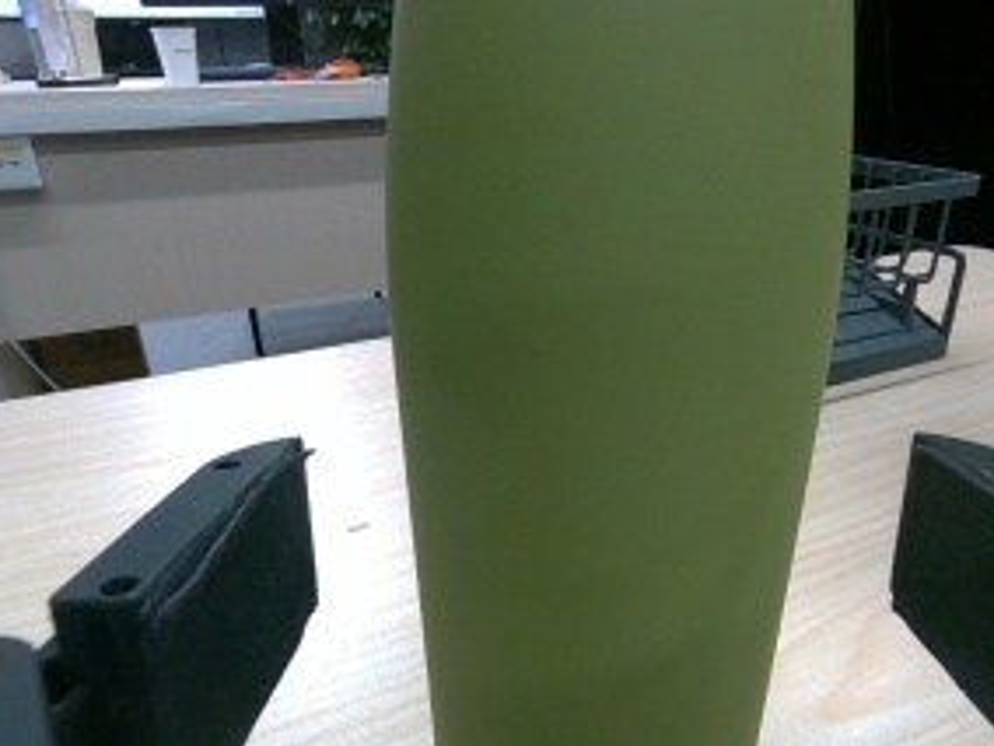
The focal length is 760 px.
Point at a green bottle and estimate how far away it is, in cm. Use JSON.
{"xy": [617, 404], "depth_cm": 9.8}
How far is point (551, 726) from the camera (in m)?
0.124
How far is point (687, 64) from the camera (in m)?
0.084
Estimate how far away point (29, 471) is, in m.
0.339
